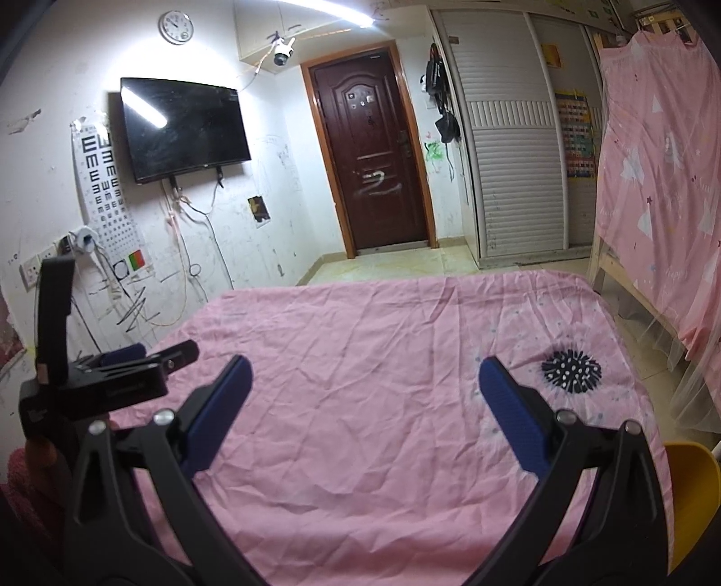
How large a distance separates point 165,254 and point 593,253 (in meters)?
2.31

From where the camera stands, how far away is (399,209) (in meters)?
2.60

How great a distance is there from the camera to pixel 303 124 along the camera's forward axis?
89.93 inches

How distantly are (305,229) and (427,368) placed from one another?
8.288 feet

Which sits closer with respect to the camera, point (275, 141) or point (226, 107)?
point (226, 107)

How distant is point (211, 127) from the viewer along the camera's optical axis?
1.24 m

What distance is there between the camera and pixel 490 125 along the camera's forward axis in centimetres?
151.8

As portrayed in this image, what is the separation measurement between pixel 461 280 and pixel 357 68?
8.825 feet

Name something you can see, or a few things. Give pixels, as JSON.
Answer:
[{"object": "pink curtain", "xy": [663, 171]}, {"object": "yellow container", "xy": [692, 487]}]

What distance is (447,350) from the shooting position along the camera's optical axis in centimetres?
22.8

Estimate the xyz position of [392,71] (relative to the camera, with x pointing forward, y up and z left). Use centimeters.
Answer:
(202.8, 199.2, -25.3)

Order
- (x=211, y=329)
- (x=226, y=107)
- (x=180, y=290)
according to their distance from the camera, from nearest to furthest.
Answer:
(x=211, y=329), (x=180, y=290), (x=226, y=107)

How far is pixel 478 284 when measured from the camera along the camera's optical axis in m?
0.30

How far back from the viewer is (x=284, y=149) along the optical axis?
2262 millimetres

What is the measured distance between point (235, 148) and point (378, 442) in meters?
1.82

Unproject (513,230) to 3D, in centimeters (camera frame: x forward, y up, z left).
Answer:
(182.1, 40.2, -109.3)

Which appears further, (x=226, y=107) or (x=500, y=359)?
(x=226, y=107)

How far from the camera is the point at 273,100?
80.65 inches
